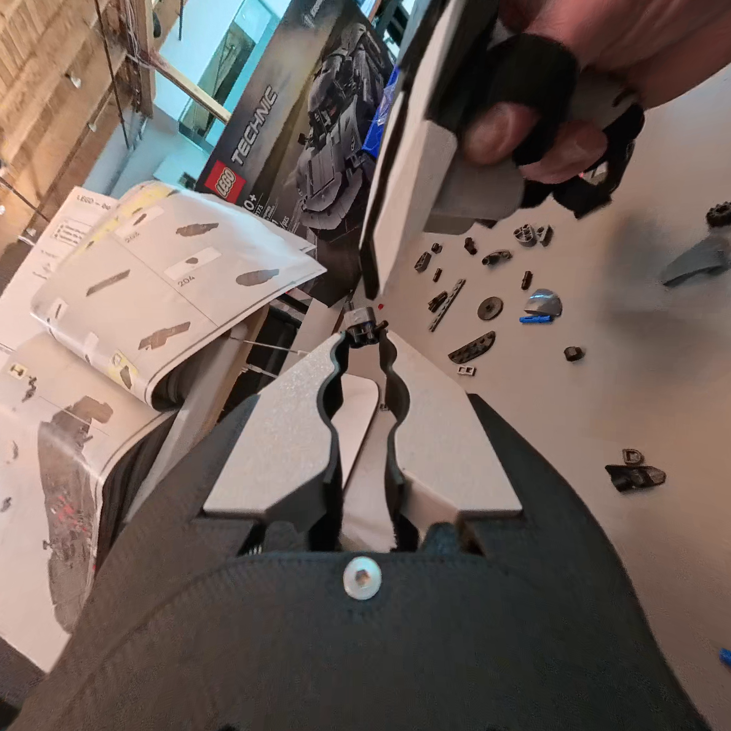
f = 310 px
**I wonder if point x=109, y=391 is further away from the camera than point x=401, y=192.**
Yes.

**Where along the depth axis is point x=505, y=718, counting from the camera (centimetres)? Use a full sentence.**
The camera is separated from point x=505, y=718 by 3.7 cm.

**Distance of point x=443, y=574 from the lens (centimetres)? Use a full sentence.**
From the viewpoint of this photo, point x=443, y=574 is 4.9 cm away.

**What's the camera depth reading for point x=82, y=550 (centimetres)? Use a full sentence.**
The distance from the camera to point x=82, y=550 comes out to 25.4 cm.

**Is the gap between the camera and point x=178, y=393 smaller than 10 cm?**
No.

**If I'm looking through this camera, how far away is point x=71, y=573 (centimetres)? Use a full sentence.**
From where the picture was taken, point x=71, y=573 is about 26.0 cm away.

